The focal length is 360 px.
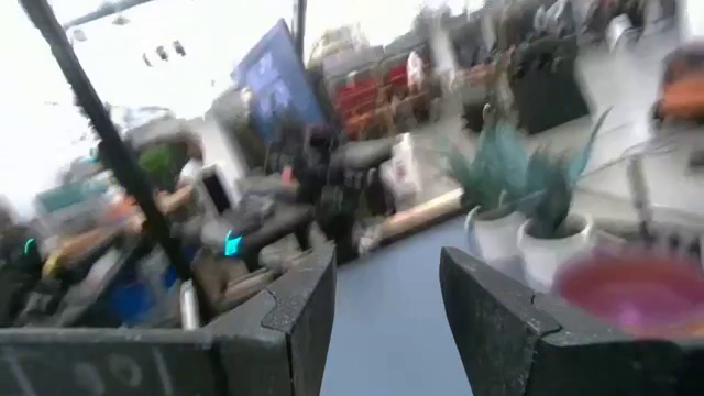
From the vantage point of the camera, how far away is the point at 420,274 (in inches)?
29.56

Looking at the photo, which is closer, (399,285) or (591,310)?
(591,310)

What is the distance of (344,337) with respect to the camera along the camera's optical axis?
63.8cm

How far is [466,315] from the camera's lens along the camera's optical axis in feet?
0.30

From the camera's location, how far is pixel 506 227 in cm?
58.7

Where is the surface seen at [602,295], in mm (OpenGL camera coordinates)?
(275, -105, -388)

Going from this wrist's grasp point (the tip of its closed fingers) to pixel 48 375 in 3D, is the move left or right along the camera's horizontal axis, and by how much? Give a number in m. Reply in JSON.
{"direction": "left", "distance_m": 0.042}

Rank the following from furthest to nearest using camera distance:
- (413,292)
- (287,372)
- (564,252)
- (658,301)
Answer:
(413,292)
(564,252)
(658,301)
(287,372)

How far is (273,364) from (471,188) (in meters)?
0.58

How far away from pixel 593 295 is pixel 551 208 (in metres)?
0.14

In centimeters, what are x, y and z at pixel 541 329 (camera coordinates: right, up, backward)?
(3.3, -2.3, -6.2)

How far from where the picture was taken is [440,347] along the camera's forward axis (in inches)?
21.19

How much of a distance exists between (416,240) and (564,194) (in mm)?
450

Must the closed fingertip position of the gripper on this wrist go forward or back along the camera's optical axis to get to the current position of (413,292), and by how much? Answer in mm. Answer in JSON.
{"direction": "forward", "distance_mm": 591}

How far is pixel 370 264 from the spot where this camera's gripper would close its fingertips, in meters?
0.76

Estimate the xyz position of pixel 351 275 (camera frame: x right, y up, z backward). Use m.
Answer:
(-0.002, -0.179, -0.840)

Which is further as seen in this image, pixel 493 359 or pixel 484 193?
pixel 484 193

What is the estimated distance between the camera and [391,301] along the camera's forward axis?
69.4cm

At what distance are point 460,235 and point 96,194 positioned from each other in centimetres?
262.3

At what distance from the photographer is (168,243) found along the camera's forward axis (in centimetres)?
82.7

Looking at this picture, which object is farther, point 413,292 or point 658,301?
point 413,292

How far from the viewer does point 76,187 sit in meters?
2.46

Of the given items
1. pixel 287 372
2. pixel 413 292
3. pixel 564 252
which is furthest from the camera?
pixel 413 292

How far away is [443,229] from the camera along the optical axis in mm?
905

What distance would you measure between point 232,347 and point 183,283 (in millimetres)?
918

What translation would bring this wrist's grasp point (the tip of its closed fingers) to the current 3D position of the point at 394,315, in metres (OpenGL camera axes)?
(0.066, -0.193, -0.540)

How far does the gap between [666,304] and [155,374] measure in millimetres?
470
